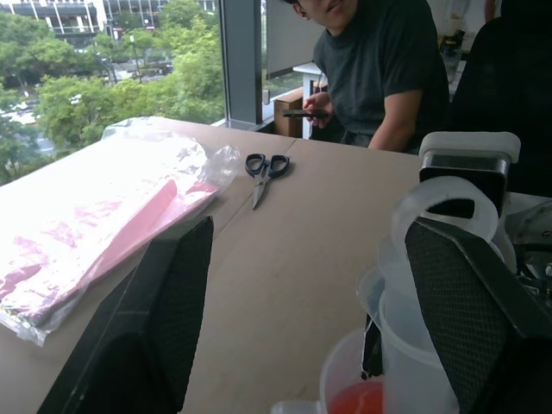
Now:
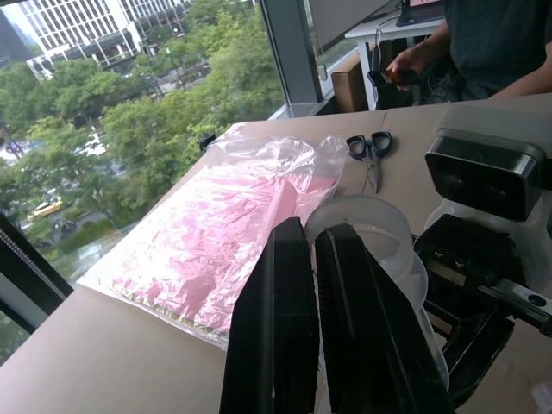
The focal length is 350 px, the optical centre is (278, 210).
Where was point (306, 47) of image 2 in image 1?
[255, 69]
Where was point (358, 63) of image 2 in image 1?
[301, 97]
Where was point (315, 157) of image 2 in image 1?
[206, 162]
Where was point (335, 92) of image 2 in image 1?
[275, 119]
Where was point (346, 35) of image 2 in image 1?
[294, 69]
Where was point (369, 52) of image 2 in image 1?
[312, 89]
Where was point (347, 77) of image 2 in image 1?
[288, 107]
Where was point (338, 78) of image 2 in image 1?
[280, 106]
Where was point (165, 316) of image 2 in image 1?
out of view
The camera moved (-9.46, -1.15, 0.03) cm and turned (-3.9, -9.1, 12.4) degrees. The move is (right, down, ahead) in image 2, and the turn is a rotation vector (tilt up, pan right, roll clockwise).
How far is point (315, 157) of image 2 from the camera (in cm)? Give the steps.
Same point in image 1: (206, 162)
Lens distortion: small
Without the rotation = (206, 162) rotated by (3.9, 9.1, -12.4) degrees = (251, 149)
Shift in x = 251 - 315 = -64 px
Pixels from centre = 251 - 278 = -27 px
Depth = (focal length * move right - pixels from centre * move ahead) / shift = (350 * (-9.46) - (-27) * 0.03) / (-64) = (-3311 - (-0.81)) / (-64) = -3310.19 / (-64) = 51.7 cm
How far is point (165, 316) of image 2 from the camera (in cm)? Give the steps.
Same point in image 1: out of view, so can't triangulate
Estimated depth ≈ 38.3 cm
